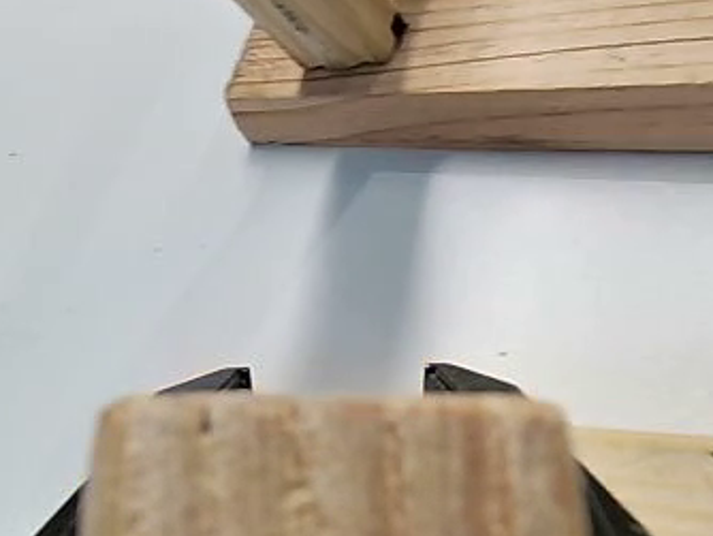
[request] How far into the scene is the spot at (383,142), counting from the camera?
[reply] It's about 246 millimetres away.
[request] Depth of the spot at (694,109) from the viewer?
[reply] Close to 193 millimetres.
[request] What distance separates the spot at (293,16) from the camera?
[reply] Looks like 215 millimetres.
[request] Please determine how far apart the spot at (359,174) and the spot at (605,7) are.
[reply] Just about 95 millimetres.
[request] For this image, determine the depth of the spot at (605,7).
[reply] Roughly 213 millimetres.
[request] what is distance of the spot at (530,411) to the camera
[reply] The camera is 58 millimetres from the spot at (530,411).
